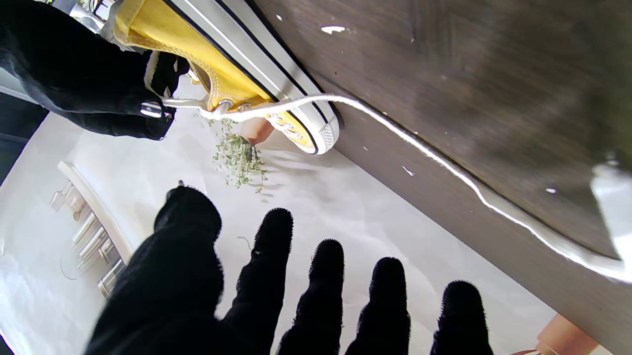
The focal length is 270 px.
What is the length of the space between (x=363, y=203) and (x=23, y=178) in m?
1.089

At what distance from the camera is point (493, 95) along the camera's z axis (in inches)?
3.53

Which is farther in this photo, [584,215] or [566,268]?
[566,268]

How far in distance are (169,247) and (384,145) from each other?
23.1 cm

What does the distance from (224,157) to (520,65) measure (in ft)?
2.174

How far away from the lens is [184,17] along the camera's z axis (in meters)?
0.150

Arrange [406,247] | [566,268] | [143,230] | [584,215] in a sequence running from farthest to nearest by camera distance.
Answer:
[143,230] > [406,247] > [566,268] > [584,215]

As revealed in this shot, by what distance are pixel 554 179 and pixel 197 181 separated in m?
0.704

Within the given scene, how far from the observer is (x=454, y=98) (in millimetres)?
108

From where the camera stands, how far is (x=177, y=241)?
6.7 centimetres

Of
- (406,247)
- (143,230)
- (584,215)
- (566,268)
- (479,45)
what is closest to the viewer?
(479,45)

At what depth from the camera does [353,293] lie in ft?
1.748

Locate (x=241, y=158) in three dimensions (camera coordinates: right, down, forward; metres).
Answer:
(-0.158, -0.082, 0.658)

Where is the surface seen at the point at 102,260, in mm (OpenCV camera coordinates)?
(-559, 189, 736)

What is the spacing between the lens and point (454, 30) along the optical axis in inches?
3.04

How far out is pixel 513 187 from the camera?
0.142 metres

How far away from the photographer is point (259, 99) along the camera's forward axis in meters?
0.211

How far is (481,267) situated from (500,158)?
45.2 centimetres

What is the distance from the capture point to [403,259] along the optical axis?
51.9 cm

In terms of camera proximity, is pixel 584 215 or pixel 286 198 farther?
pixel 286 198

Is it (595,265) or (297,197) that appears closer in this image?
(595,265)

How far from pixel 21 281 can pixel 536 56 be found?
126.1cm

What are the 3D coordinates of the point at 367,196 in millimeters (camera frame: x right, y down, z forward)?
(125, 10, 547)
